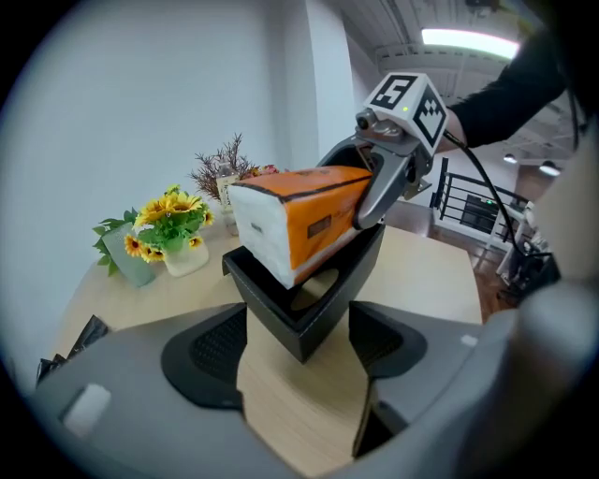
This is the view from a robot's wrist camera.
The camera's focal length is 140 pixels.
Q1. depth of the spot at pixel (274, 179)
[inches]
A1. 4.1

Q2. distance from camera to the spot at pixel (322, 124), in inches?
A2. 29.0

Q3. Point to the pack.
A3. (299, 220)

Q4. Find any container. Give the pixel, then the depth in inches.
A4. (299, 323), 3.5 in

